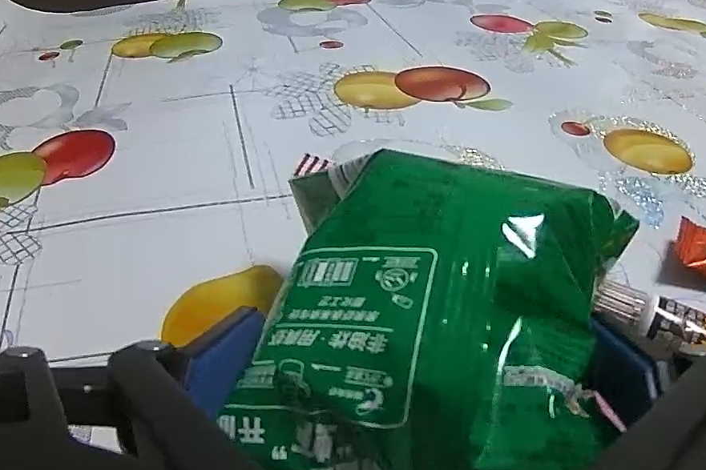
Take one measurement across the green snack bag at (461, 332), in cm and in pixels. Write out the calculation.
True size ≈ 6.9 cm
Opposite edges: (274, 305), (593, 351)
Size in the image = √((593 - 274)² + (351 - 305)²) = 322 px
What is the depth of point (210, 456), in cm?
6.7
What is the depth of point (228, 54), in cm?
41.2
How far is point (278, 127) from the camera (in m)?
0.321
